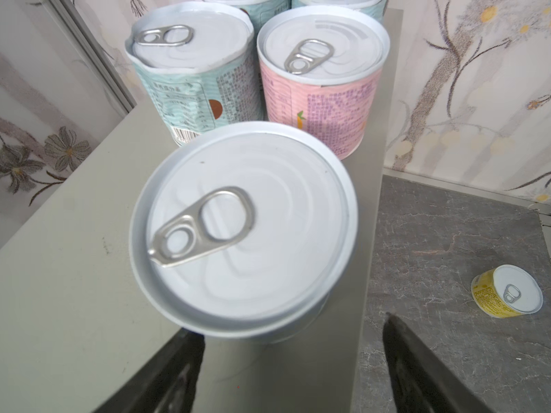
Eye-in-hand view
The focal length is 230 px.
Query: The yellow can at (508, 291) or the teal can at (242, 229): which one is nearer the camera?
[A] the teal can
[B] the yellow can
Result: A
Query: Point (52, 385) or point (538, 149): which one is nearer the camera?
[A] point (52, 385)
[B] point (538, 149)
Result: A
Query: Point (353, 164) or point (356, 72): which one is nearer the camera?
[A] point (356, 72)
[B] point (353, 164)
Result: A
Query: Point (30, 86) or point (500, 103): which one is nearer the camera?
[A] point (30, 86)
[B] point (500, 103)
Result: B
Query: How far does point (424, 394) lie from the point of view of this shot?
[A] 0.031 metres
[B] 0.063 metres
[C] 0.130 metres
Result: B
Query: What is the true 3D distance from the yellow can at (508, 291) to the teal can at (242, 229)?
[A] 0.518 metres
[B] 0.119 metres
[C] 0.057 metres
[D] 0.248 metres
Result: A
